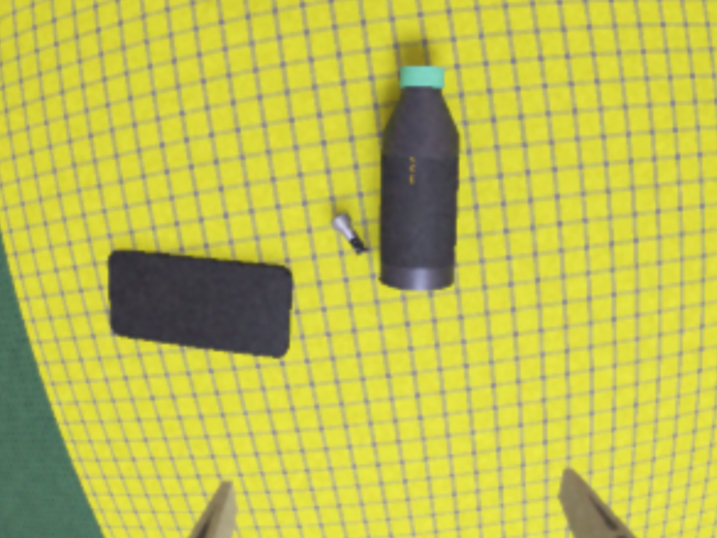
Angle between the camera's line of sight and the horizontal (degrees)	75 degrees
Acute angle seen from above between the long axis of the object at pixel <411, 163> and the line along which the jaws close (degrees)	89 degrees
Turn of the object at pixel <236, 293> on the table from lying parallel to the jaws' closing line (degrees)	6 degrees
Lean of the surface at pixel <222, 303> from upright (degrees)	90 degrees
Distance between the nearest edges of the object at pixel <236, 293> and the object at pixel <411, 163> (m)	0.07 metres
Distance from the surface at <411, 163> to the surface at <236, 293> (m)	0.17 metres
